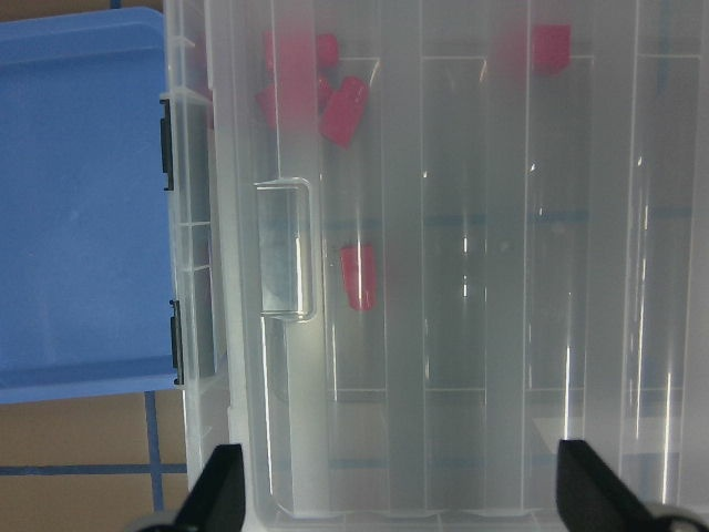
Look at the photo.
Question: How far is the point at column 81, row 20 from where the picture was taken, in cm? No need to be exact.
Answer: Somewhere near 42 cm.

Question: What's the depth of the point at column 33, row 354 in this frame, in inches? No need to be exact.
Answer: It's about 19 in away.

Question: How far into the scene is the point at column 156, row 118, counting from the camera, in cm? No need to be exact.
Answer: Approximately 46 cm.

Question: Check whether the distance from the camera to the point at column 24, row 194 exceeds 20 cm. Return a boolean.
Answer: true

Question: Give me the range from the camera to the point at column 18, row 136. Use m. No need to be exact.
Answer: That's 0.47 m.

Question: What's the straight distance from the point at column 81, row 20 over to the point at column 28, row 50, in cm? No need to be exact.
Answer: Around 6 cm.

